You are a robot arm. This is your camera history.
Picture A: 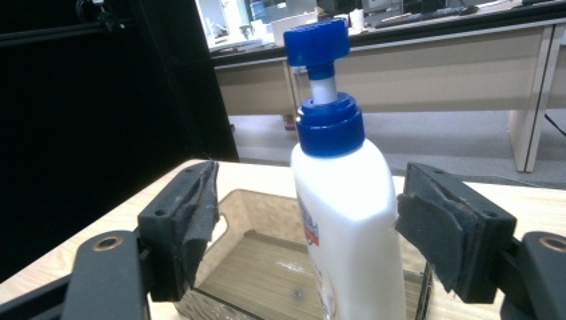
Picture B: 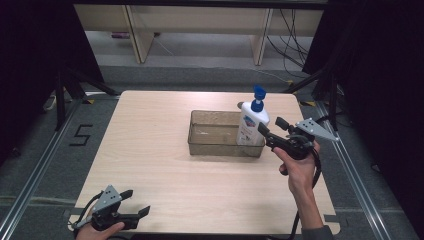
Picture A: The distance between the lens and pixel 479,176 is 147.2cm.
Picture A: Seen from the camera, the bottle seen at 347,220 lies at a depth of 13.5cm.
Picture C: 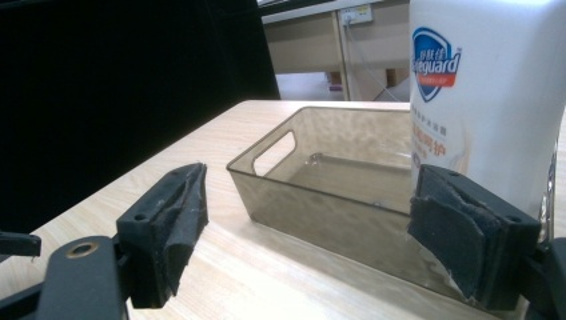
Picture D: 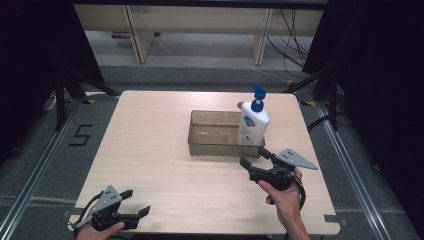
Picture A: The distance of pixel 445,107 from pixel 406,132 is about 63.3cm.
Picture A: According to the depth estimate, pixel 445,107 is 144.9cm from the camera.
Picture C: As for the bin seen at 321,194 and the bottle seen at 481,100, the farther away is the bin.
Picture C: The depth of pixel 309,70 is 195.2cm.
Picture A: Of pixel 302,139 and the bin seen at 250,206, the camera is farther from the bin seen at 250,206.
